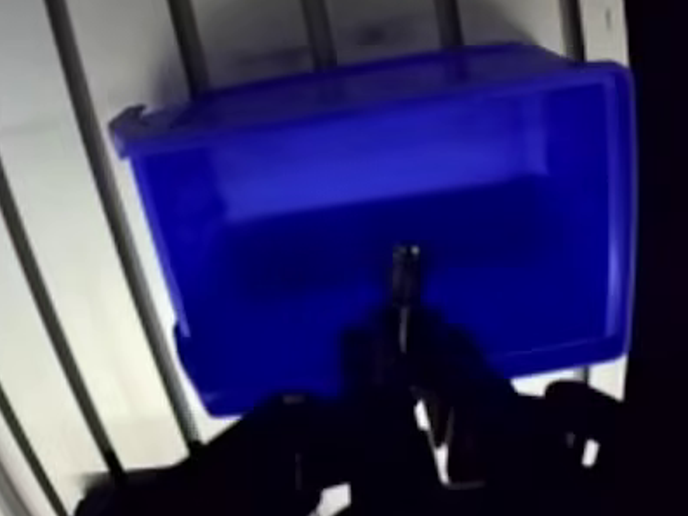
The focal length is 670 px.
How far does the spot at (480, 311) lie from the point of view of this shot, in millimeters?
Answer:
251 mm.
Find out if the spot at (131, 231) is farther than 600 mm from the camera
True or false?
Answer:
False.
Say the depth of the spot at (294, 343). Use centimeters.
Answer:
24.8 cm.
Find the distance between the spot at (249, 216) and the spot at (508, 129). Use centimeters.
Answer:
11.1 cm.
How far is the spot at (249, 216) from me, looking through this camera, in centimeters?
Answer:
27.2 cm.
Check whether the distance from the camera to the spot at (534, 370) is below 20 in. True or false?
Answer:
True.
